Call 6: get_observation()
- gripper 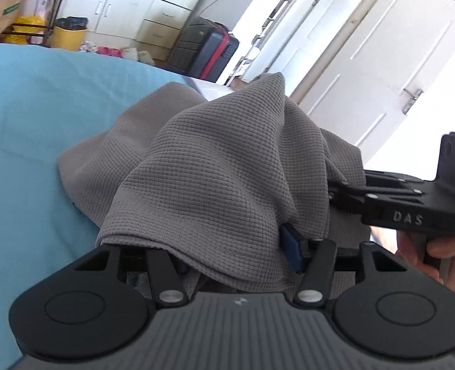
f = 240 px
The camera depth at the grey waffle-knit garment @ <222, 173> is 12.0 centimetres.
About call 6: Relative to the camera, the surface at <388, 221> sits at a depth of 13.2 centimetres.
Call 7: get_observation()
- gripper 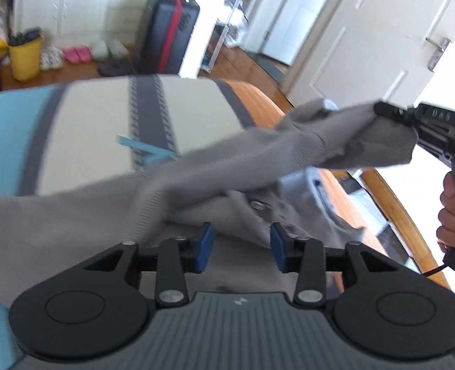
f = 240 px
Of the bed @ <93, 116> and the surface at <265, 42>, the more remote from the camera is the surface at <265, 42>.
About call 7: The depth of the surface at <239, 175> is 23.5 centimetres.
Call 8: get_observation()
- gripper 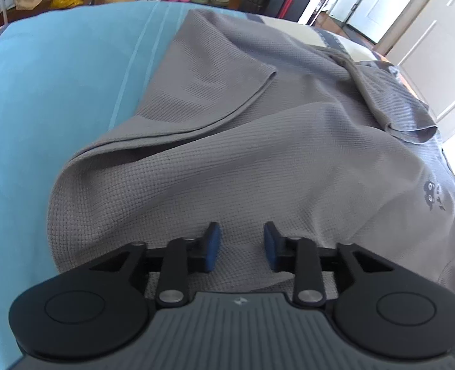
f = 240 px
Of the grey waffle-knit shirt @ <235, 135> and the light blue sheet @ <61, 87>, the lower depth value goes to the grey waffle-knit shirt.
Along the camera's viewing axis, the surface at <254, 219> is 14.2 centimetres out.
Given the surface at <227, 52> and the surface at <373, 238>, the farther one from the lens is the surface at <227, 52>.
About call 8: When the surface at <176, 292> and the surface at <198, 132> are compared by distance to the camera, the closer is the surface at <176, 292>.
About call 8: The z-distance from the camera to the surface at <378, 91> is 25.6 centimetres.
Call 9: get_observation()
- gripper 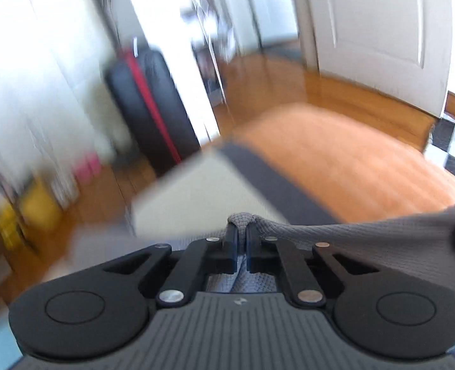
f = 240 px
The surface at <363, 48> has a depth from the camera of 95.5 centimetres.
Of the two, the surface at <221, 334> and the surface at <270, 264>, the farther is the surface at <270, 264>.
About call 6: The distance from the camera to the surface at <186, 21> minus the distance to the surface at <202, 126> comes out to 147.2 centimetres.
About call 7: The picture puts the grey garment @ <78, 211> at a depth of 19.0 centimetres.
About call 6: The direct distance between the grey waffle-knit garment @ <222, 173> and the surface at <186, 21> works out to 201.2 centimetres.
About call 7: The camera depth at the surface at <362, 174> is 132.2 centimetres.
